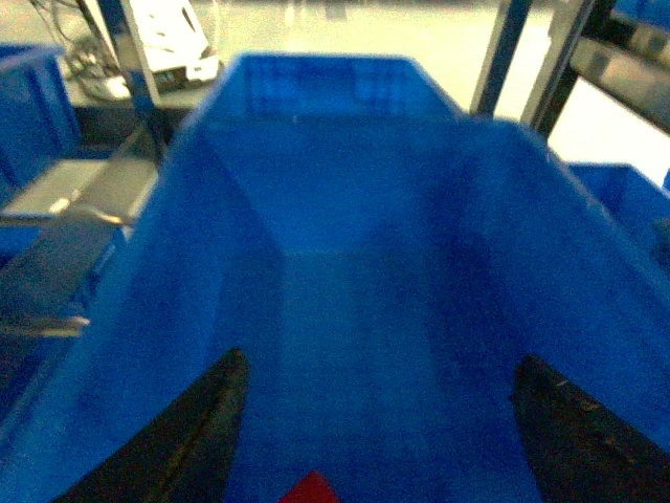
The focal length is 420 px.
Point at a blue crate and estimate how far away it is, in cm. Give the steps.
Location: (38, 121)
Opposite edges: (40, 47), (40, 173)
Apparent span = 173 - 47 = 126 px
Actual span ~ 20.3 cm
Depth = focal length * actual span / apparent span = 420 * 20.3 / 126 = 67.7 cm
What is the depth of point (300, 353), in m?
0.405
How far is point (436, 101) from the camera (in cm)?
62.9
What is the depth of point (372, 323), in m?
0.436
